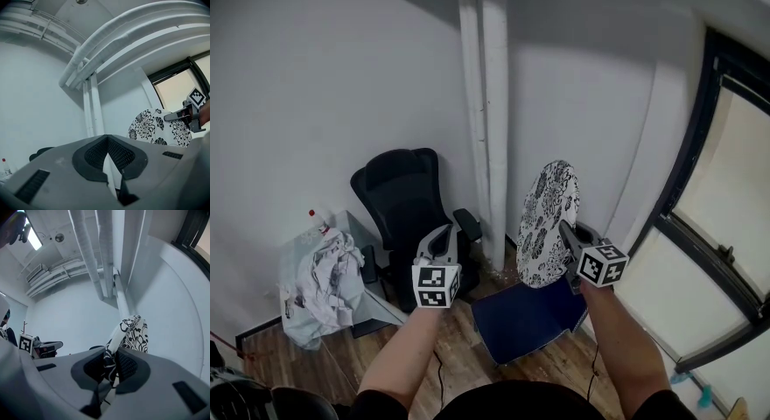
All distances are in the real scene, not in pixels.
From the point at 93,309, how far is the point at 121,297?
696 millimetres

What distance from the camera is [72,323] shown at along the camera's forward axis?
3.978 ft

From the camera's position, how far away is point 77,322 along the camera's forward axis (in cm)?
120.1

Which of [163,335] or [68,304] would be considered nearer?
[163,335]

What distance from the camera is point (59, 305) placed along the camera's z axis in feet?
4.642

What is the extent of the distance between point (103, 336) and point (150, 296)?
925 mm

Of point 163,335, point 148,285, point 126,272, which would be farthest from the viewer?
point 126,272

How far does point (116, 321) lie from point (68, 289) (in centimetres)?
153.5

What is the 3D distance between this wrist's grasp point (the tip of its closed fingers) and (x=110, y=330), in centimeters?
99.0

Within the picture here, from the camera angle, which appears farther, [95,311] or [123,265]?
[95,311]

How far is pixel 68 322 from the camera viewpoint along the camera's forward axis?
1.232 meters

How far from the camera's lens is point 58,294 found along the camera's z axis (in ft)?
5.096

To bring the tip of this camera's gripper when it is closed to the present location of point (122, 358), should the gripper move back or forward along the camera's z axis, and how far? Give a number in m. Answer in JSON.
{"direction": "back", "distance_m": 0.029}

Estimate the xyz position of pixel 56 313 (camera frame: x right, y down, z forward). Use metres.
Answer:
(-1.177, -0.049, 1.349)

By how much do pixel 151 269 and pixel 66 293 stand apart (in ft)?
5.927

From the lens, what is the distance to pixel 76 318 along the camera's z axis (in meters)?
1.232

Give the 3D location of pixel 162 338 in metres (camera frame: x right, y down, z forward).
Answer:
(0.415, 0.175, 0.326)

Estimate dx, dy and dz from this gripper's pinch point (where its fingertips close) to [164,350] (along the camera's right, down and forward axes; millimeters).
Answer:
(416, 202, 183)

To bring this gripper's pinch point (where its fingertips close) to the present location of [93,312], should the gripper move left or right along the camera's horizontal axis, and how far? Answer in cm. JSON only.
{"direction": "left", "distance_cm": 23.8}

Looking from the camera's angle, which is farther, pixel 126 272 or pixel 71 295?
pixel 71 295

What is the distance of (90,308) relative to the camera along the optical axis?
4.133 ft

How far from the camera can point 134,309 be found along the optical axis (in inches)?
32.70

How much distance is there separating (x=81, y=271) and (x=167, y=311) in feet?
5.600

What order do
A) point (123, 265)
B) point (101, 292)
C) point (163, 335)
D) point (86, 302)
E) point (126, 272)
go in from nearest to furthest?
point (163, 335) < point (123, 265) < point (126, 272) < point (101, 292) < point (86, 302)

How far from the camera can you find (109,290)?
1036 millimetres

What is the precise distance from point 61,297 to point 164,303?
197.4 centimetres

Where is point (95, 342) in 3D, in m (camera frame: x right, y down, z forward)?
(-0.177, 0.478, 1.045)
